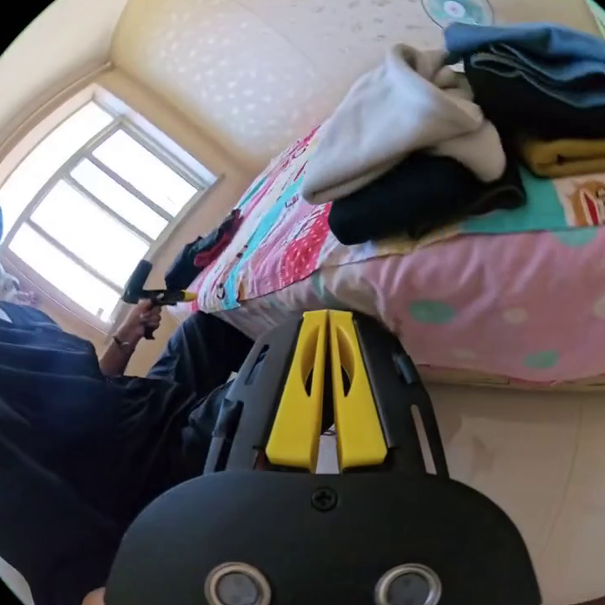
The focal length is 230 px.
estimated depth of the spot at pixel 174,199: 181.8cm.
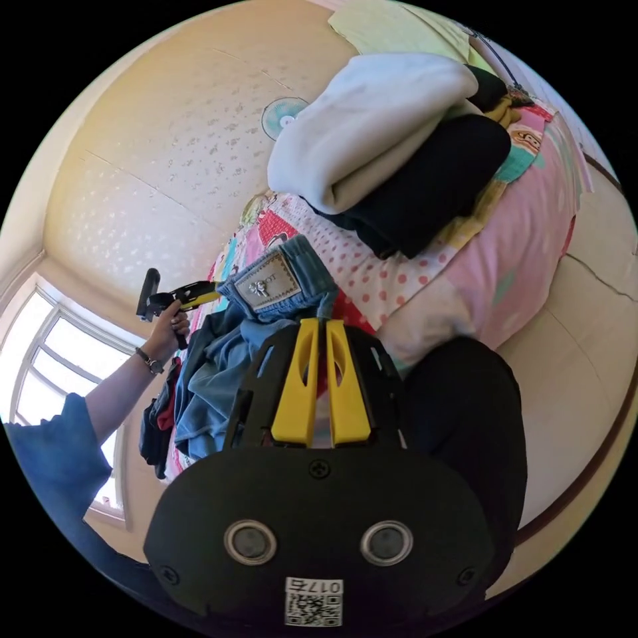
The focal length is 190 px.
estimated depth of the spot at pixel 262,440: 5.7cm.
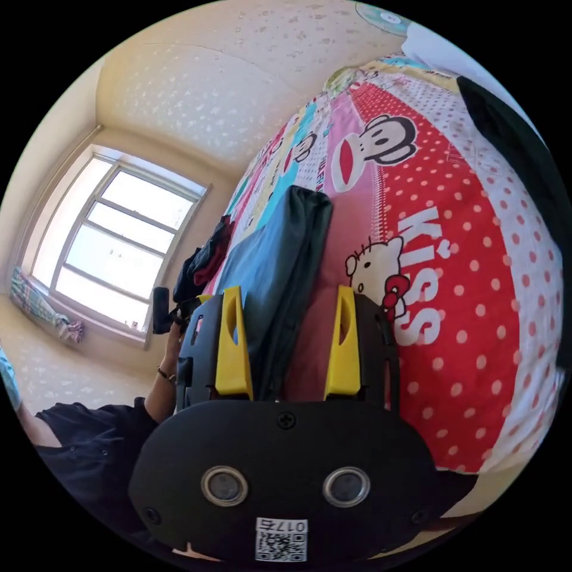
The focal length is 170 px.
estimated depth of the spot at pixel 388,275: 10.5cm.
